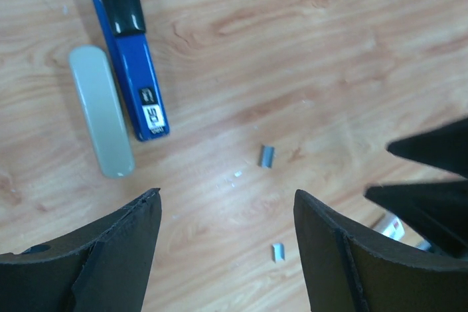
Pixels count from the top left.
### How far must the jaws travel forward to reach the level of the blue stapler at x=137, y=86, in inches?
4.4 in or so.

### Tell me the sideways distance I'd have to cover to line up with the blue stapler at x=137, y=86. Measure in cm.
I'd say 7.4 cm left.

